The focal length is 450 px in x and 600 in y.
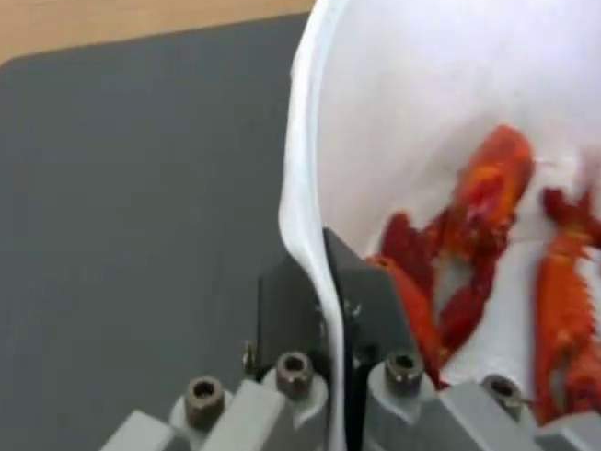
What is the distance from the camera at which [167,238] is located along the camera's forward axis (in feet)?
0.716

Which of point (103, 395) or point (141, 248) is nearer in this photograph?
point (103, 395)

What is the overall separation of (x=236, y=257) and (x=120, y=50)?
153 mm

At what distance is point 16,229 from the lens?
0.221m

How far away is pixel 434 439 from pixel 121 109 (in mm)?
237

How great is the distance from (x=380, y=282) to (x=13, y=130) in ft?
0.789

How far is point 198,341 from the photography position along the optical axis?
0.192 meters

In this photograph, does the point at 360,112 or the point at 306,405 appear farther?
the point at 360,112

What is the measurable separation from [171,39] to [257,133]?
3.59 inches

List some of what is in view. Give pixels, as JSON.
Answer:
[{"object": "red shells", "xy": [572, 314]}]

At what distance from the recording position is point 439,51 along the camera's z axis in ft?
0.627

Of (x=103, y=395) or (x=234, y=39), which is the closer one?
(x=103, y=395)

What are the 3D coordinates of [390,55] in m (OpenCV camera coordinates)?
(0.035, -0.050, 0.180)

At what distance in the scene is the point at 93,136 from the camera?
253 mm

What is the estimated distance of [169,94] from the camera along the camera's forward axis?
0.270 metres

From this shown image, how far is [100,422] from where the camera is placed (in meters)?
0.174

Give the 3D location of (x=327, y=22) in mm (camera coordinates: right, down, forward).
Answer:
(8, -48, 143)

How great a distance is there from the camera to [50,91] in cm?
27.3
